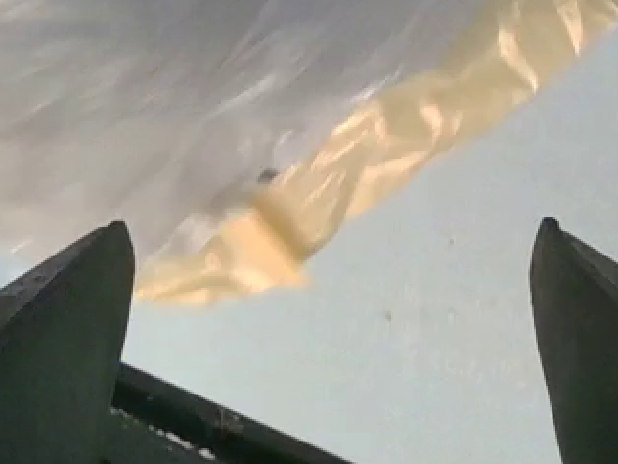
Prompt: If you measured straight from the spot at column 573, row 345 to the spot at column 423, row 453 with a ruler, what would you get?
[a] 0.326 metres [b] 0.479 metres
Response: [a]

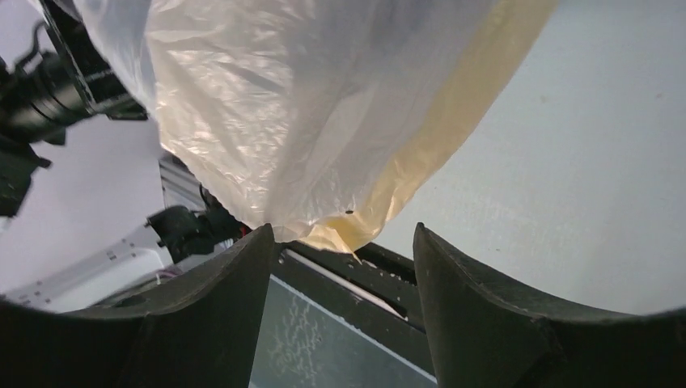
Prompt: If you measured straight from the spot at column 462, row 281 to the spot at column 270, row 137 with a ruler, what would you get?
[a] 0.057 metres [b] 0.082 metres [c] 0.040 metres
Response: [b]

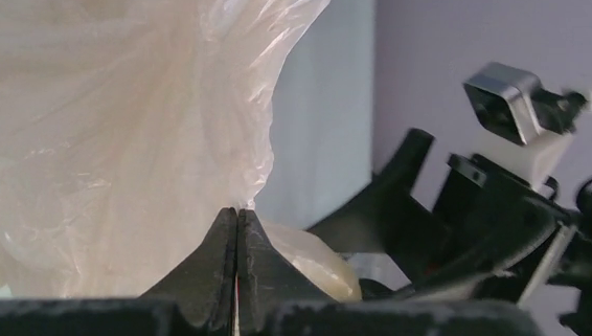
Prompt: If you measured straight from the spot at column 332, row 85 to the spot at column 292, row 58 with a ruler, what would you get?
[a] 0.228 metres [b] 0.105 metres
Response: [b]

